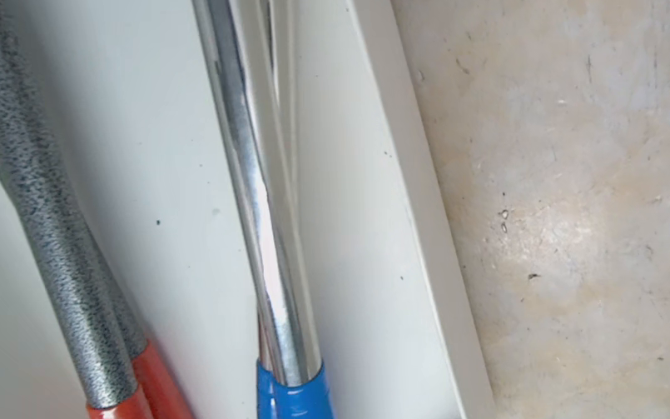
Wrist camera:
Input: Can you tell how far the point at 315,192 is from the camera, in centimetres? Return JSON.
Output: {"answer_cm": 29.6}
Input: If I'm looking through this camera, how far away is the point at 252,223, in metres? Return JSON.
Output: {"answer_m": 0.235}
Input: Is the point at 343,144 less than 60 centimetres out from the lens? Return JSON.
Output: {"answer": true}
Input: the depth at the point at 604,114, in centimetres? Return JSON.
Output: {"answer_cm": 23.2}
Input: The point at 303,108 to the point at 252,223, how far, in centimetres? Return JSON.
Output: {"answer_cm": 6.8}
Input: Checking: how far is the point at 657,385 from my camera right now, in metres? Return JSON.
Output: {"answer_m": 0.283}
